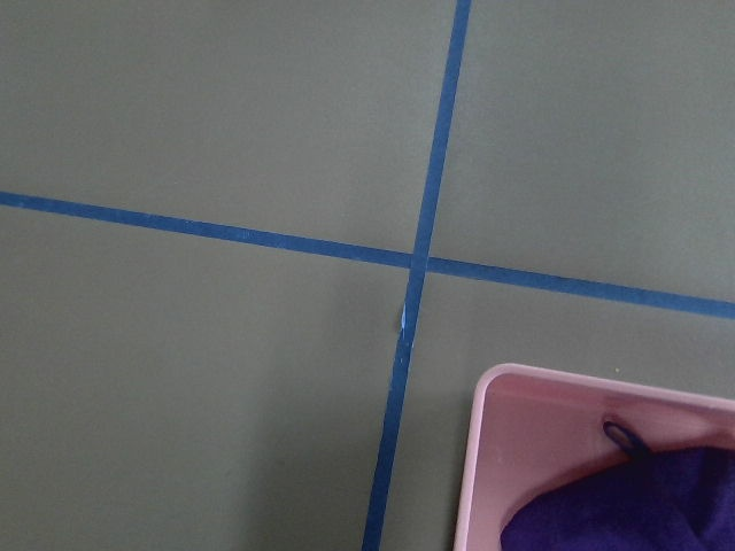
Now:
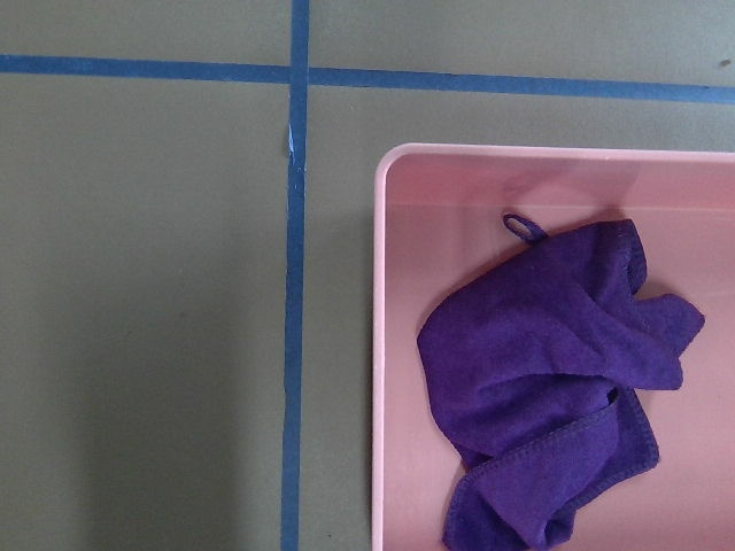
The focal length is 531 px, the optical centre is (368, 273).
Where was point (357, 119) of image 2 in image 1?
[467, 307]
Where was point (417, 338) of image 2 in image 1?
[501, 534]
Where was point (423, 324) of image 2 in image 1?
[508, 520]
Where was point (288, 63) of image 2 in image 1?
[411, 251]
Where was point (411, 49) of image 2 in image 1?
[525, 251]
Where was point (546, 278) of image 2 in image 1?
[644, 499]
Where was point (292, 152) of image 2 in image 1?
[403, 328]
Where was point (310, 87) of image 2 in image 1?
[428, 274]
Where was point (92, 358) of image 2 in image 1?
[194, 490]
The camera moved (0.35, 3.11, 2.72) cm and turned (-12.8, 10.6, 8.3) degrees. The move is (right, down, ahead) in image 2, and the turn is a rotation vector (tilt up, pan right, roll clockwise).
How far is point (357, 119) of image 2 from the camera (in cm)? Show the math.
In image 1: (467, 307)
Lens distortion: small
With the camera's turn undone = (467, 307) rotated by (12.8, -10.6, -8.3) degrees = (363, 181)
Parallax in y = 181 - 119 = 62 px
Pixels from centre = 181 - 273 = -92 px
Depth = (focal length · move down - pixels from centre · move ahead) / parallax = (531 · 3.11 - (-92) · 2.72) / 62 = (1651.41 - (-250.24)) / 62 = 1901.65 / 62 = 30.7 cm
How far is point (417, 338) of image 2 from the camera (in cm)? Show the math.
In image 1: (501, 534)
Lens distortion: small
With the camera's turn undone = (501, 534) rotated by (12.8, -10.6, -8.3) degrees = (418, 381)
Parallax in y = 381 - 338 = 43 px
Pixels from centre = 381 - 273 = 108 px
Depth = (focal length · move down - pixels from centre · move ahead) / parallax = (531 · 3.11 - 108 · 2.72) / 43 = (1651.41 - 293.76) / 43 = 1357.65 / 43 = 31.6 cm
